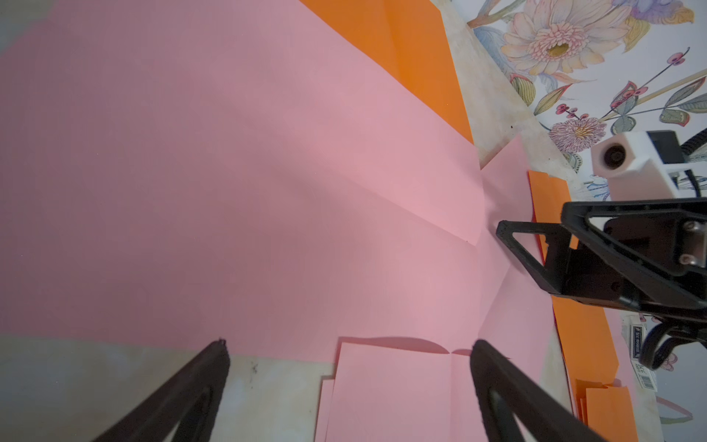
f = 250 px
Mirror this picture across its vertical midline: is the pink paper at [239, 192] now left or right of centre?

right

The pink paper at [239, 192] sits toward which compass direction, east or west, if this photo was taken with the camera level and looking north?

west

